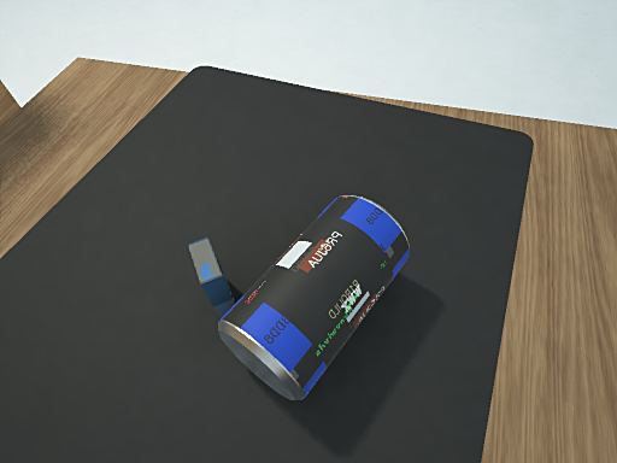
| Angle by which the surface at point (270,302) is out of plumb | 80° |
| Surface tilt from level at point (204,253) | 0° |
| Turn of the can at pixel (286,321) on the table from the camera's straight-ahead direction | 42° |
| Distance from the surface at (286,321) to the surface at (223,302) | 7 centimeters |
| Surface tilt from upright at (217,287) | 0° |
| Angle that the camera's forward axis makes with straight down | 37° |
